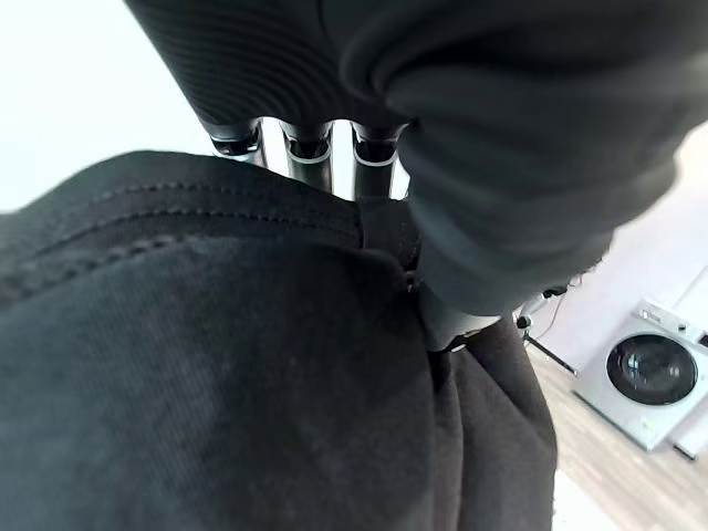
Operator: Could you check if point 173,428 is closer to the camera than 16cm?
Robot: Yep.
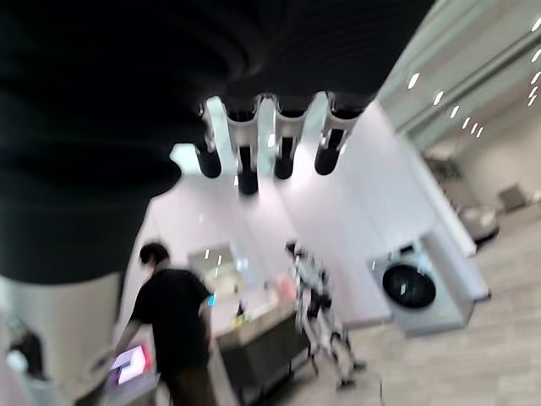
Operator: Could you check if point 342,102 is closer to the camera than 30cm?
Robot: Yep.
